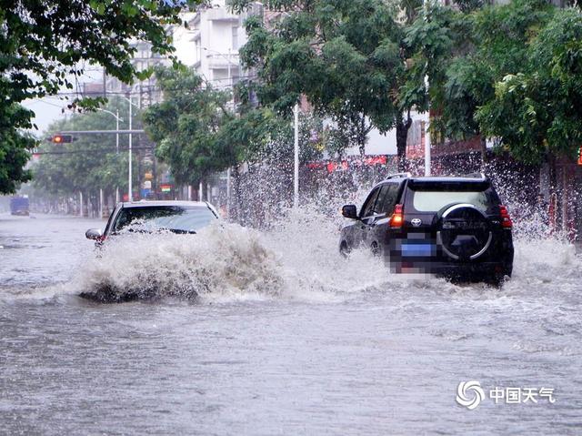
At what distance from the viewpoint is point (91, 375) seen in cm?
990

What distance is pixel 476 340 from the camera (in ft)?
39.6

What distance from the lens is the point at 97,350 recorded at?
456 inches

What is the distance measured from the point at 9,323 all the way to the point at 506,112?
17164 mm

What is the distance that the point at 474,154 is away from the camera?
46281 mm

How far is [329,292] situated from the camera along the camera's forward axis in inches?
695

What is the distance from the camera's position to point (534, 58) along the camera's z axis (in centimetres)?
2941

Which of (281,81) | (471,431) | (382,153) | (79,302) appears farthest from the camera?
(382,153)

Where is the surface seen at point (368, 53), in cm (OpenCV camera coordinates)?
(224, -474, 4012)

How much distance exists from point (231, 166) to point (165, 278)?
53.0 metres

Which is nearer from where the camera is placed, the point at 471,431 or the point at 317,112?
the point at 471,431

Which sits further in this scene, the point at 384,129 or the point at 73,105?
the point at 384,129

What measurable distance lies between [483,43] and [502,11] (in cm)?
97

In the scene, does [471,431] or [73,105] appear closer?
[471,431]

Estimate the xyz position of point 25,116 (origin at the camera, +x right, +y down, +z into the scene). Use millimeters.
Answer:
(-6181, -2367, 32375)

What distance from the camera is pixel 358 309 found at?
15.5m

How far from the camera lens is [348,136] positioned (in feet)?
143

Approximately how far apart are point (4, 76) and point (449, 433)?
2341 cm

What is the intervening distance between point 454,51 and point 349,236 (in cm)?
1802

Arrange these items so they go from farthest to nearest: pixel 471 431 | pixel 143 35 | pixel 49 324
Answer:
pixel 143 35 → pixel 49 324 → pixel 471 431

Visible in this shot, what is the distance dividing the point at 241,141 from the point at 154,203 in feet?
128

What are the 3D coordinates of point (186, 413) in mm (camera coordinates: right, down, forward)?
(-607, 1139, 8117)

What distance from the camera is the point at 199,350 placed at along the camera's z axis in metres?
11.5
